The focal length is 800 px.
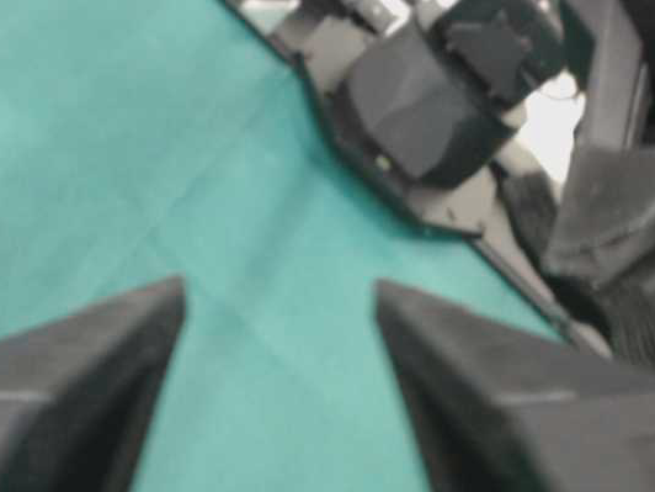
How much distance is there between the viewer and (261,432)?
0.365m

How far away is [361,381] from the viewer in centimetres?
44.3

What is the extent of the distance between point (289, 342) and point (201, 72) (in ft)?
0.641

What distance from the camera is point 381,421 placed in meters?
0.435

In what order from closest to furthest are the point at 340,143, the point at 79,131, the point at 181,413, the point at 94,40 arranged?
the point at 181,413 → the point at 79,131 → the point at 94,40 → the point at 340,143

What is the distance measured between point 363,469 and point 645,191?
279mm

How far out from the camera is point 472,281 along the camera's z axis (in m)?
0.621

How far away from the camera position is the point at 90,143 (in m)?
0.396

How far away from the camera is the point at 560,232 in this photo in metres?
0.161

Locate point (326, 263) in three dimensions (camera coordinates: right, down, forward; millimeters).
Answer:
(0, 11, 487)

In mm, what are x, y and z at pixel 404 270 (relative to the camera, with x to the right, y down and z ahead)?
(53, 17, 552)

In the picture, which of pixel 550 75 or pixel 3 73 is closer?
pixel 3 73

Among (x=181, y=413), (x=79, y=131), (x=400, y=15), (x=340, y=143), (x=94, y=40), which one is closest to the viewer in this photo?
(x=181, y=413)

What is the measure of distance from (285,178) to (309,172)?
32 mm

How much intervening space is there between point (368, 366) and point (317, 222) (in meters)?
0.101

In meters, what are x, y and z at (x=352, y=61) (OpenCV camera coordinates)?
(0.020, -0.148, 0.645)

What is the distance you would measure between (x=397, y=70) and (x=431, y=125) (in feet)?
0.151

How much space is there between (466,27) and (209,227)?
259mm

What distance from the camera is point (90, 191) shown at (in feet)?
1.232

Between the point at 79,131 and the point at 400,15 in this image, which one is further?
the point at 400,15

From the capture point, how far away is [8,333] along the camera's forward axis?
299mm

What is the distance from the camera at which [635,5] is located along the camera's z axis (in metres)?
0.194

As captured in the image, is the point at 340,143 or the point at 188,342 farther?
the point at 340,143
